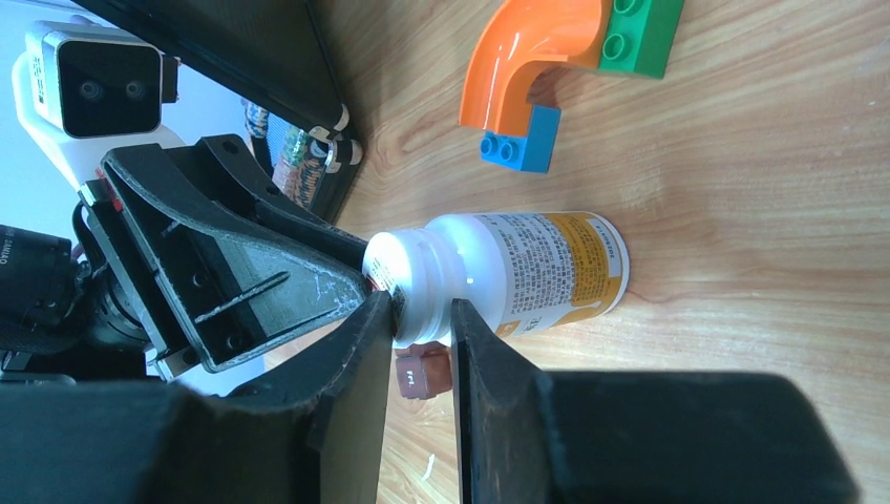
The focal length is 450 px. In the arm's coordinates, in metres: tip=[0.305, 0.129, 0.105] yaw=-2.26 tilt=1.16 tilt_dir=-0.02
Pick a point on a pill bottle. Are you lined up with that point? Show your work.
Pill bottle: pixel (535, 265)
Going straight down, the gripper lands at: (604, 278)
Gap right in the image ≈ 0.011 m (measured in the arm's xy plane; from this camera angle, the point appears left of the landing spot)
Gap up in the image ≈ 0.012 m
Image right, in the arm's axes = (cos(yaw), sin(yaw)) = (cos(-2.26), sin(-2.26)) = (-0.636, -0.772)
Image up, in the arm's axes = (-sin(yaw), cos(yaw)) = (0.772, -0.636)
Move = gap right · image right + gap up · image up = 0.011 · (-0.636, -0.772) + 0.012 · (0.772, -0.636) = (0.002, -0.016) m
New position = tip + move = (0.305, 0.129) + (0.002, -0.016) = (0.307, 0.113) m
Length of the move = √(0.002² + (-0.016)²) = 0.016 m
Lined up (within 0.02 m)? 0.016 < 0.02, so yes
